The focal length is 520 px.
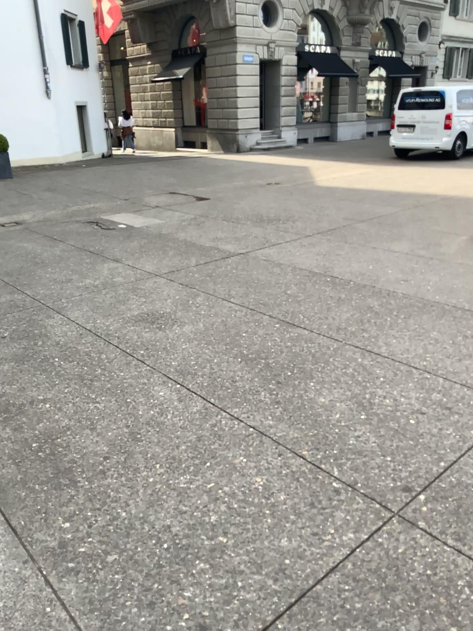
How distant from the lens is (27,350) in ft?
11.4

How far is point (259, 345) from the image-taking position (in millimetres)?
3402

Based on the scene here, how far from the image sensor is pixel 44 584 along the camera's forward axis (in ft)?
5.70

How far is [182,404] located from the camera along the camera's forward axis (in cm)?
277

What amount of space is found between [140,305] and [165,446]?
74.4 inches

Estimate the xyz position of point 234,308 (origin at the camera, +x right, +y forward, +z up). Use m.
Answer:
(-0.01, 4.03, 0.00)

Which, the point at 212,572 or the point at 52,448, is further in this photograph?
the point at 52,448

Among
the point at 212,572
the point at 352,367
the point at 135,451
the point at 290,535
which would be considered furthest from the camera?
the point at 352,367

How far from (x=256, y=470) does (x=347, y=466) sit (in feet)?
1.30

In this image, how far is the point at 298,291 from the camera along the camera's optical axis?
14.3 ft

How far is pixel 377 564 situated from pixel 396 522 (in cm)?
22

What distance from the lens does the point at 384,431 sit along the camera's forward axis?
8.11 ft

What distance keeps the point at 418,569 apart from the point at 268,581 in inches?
19.8

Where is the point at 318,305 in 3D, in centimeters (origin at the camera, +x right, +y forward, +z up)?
(64, 403, 2)

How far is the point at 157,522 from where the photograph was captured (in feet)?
6.48

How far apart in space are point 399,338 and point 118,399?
1.84 m

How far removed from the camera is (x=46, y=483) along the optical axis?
87.0 inches

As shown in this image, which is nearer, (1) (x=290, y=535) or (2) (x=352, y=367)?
(1) (x=290, y=535)

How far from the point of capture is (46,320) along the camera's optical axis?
394cm

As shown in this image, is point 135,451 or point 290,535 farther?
point 135,451

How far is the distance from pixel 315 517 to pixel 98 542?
31.7 inches

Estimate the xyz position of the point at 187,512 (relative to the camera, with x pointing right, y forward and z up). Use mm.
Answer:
(-187, 2018, -790)

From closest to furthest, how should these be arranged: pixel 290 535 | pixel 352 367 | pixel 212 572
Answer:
1. pixel 212 572
2. pixel 290 535
3. pixel 352 367
